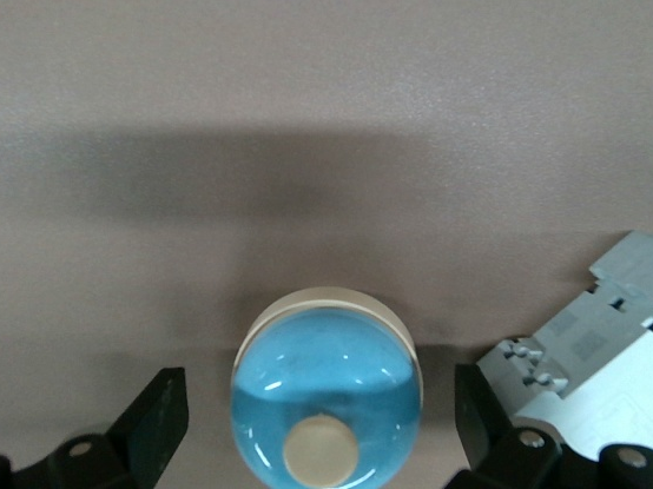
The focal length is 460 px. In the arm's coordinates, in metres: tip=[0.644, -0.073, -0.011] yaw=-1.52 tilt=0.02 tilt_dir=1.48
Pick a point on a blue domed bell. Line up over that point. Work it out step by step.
Blue domed bell: pixel (325, 396)
Spot straight below the gripper: (320, 374)
Gap right in the image ~ 0.006 m
Gap up in the image ~ 0.013 m, ignoring height (the point only appears below the landing spot because of the viewpoint)
Image right, in the arm's axes = (cos(yaw), sin(yaw)) = (cos(-1.52), sin(-1.52)) = (0.051, -0.999)
Image up, in the arm's axes = (-sin(yaw), cos(yaw)) = (0.999, 0.051)
Move = gap right * image right + gap up * image up = 0.006 * (0.051, -0.999) + 0.013 * (0.999, 0.051) = (0.013, -0.005) m
Goal = tip + move = (0.644, -0.073) + (0.013, -0.005) = (0.657, -0.078) m
Distance to move = sqrt(0.013**2 + (-0.005)**2) = 0.014 m
Lined up already (within 0.02 m)? 0.014 < 0.02, so yes
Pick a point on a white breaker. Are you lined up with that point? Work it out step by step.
White breaker: pixel (631, 349)
Spot straight below the gripper: (320, 374)
Gap right in the image ~ 0.086 m
Gap up in the image ~ 0.026 m
Image right, in the arm's axes = (cos(yaw), sin(yaw)) = (cos(-1.52), sin(-1.52)) = (0.051, -0.999)
Image up, in the arm's axes = (-sin(yaw), cos(yaw)) = (0.999, 0.051)
Move = gap right * image right + gap up * image up = 0.086 * (0.051, -0.999) + 0.026 * (0.999, 0.051) = (0.030, -0.085) m
Goal = tip + move = (0.644, -0.073) + (0.030, -0.085) = (0.674, -0.158) m
Distance to move = sqrt(0.030**2 + (-0.085)**2) = 0.090 m
Lined up (within 0.02 m)? 0.090 >= 0.02, so no
